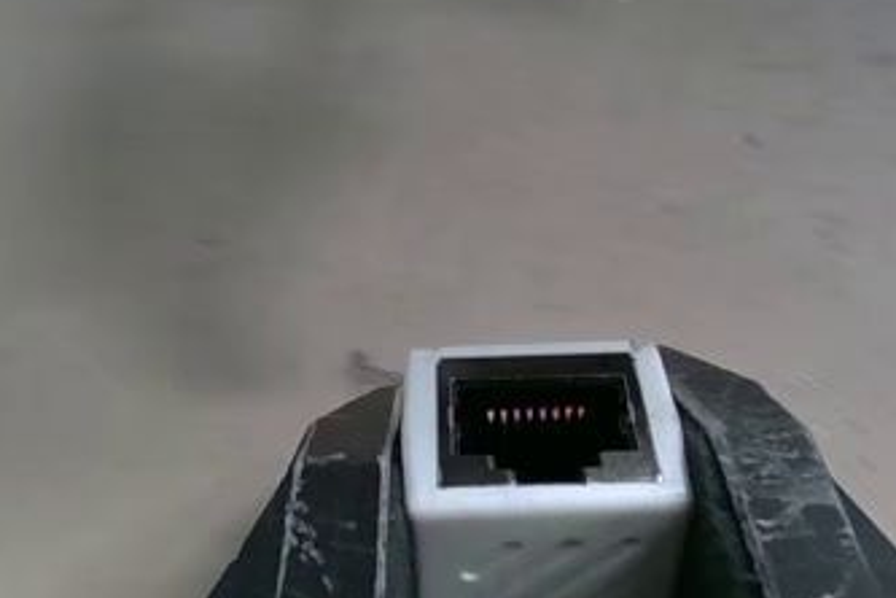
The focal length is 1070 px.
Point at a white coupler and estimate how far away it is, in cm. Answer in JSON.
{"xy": [539, 540], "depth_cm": 7.3}
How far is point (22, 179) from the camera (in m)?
0.131
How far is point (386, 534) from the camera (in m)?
0.067
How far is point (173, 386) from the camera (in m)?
0.111
